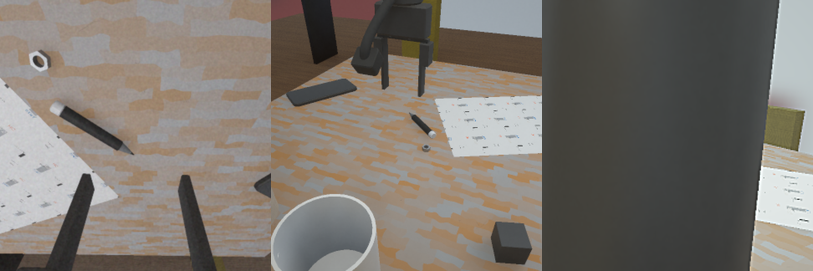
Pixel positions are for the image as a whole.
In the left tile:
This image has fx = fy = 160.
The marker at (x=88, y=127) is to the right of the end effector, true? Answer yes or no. No
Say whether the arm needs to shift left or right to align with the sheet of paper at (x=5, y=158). Left
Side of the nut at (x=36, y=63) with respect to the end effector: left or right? Left
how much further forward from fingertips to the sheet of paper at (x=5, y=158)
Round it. 6 cm
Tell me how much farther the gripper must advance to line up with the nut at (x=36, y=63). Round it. 6 cm
